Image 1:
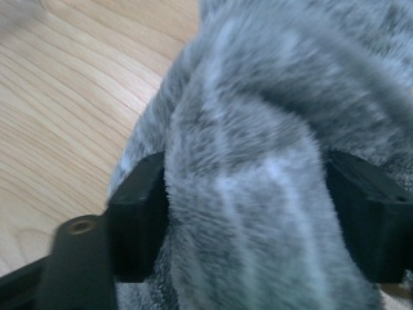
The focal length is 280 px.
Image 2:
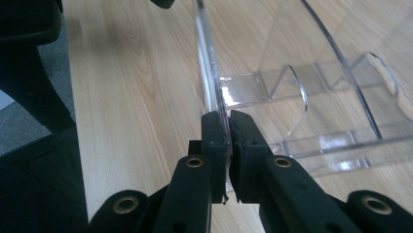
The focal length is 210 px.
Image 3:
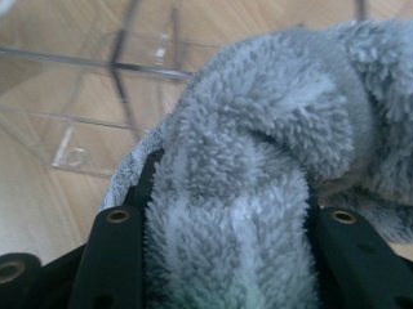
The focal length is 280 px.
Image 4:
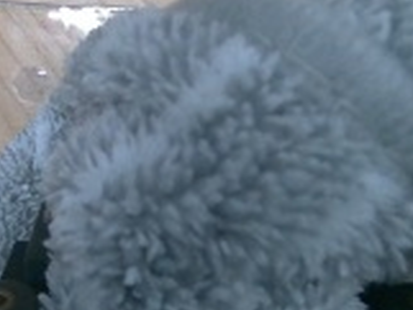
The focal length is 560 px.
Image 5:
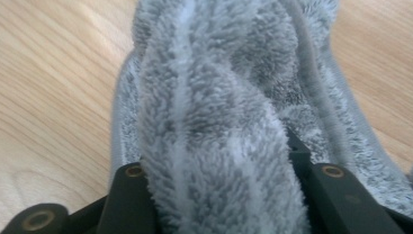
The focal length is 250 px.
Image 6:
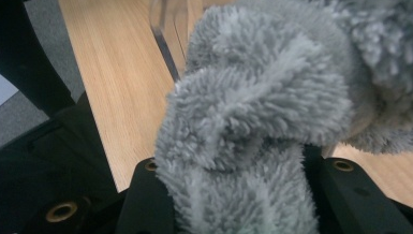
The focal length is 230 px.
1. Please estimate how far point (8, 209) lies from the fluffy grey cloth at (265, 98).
29.1 centimeters.
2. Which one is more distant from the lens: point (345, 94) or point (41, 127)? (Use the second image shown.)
Point (41, 127).
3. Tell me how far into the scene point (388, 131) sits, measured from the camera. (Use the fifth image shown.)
12.6 centimeters.
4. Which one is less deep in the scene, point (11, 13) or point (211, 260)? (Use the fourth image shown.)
Point (211, 260).
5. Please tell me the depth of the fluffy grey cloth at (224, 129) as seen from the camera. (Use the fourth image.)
7.3 centimeters.
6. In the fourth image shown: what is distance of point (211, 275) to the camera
7.1 centimeters.
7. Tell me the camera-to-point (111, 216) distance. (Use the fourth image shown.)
7.1 centimeters.
